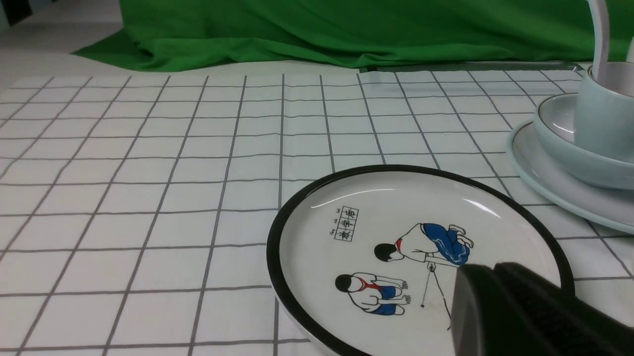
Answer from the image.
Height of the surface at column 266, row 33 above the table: 31 millimeters
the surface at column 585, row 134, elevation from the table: 42 millimeters
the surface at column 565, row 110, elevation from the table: 39 millimeters
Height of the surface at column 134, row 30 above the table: 33 millimeters
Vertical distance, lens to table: 225 millimeters
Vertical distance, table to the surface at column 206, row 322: 0 millimeters
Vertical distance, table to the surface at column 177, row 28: 37 millimeters
